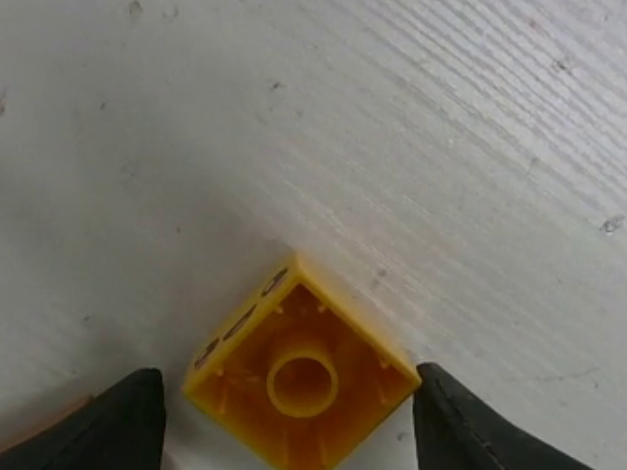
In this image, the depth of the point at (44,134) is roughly 13.8 cm.
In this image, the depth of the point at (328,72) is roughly 14.0 cm.
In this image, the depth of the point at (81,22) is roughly 13.5 cm.
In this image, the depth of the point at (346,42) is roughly 13.9 cm.
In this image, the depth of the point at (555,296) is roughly 15.3 cm.
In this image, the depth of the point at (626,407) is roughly 16.0 cm.
